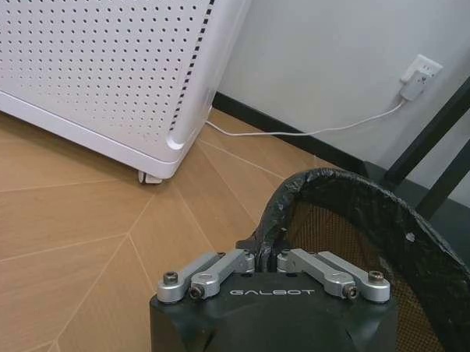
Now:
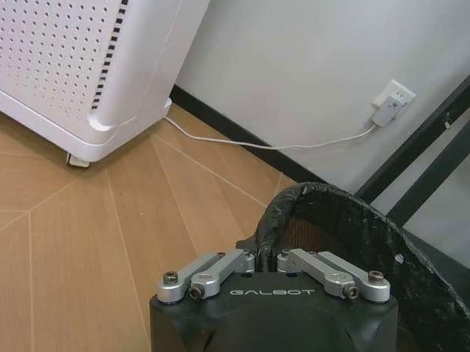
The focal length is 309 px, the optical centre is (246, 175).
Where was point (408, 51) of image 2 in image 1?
[433, 25]
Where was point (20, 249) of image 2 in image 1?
[136, 269]
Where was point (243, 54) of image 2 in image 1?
[269, 48]
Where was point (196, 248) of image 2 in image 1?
hidden
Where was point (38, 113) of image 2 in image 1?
[116, 141]
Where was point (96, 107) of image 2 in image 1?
[172, 128]
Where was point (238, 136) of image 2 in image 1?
[270, 127]
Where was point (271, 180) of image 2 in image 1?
[308, 164]
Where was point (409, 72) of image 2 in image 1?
[435, 46]
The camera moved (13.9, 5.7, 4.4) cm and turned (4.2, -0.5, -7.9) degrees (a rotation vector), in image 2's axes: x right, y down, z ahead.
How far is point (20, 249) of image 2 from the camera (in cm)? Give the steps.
In image 1: (136, 269)
Lens distortion: small
Without the rotation = (136, 269) rotated by (-4.2, 0.5, 7.9) degrees = (123, 278)
Disparity in x = 123 − 20 = 103 px
Pixels from centre = 123 − 246 = -123 px
Depth = (focal length × move right − pixels from centre × move ahead) ÷ disparity = (309 × 13.9 − (-123) × 4.4) ÷ 103 = (4295.1 − (-541.2)) ÷ 103 = 4836.3 ÷ 103 = 47.0 cm
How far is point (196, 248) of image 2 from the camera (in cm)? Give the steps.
In image 1: hidden, so can't triangulate
Depth ≈ 64.3 cm
